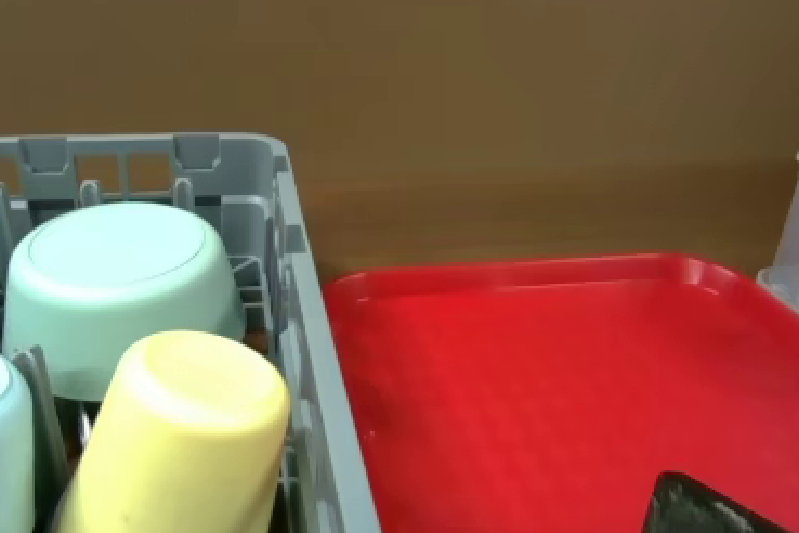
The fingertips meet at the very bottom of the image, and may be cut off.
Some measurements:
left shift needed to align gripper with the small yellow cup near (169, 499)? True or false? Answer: True
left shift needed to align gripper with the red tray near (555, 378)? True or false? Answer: False
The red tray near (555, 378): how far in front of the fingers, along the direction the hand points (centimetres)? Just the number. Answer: 25.3
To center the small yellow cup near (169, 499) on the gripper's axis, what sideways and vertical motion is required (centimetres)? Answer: left by 4.0, then down by 8.3
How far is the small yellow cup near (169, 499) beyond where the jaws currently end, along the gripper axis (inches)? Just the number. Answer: 3.3
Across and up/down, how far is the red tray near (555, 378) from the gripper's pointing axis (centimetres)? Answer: right by 13.8, then down by 16.0
